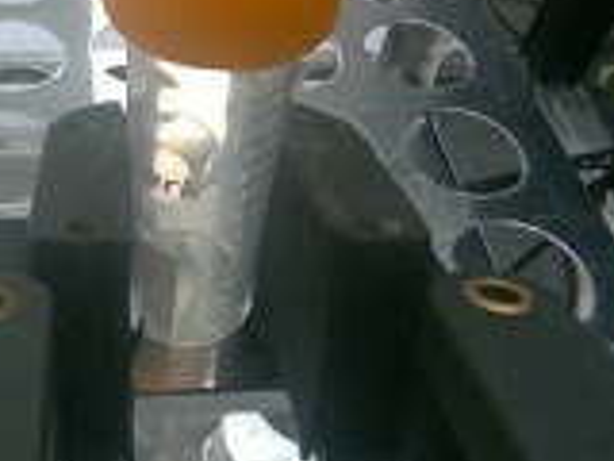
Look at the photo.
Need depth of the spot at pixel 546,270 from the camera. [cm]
approximately 10.8 cm
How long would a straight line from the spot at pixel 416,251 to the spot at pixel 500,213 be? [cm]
approximately 3.6 cm
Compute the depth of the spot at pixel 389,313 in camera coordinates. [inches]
approximately 3.2 in
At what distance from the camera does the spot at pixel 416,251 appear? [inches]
approximately 3.1 in
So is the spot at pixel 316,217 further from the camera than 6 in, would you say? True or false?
false
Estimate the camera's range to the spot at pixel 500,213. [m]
approximately 0.113 m
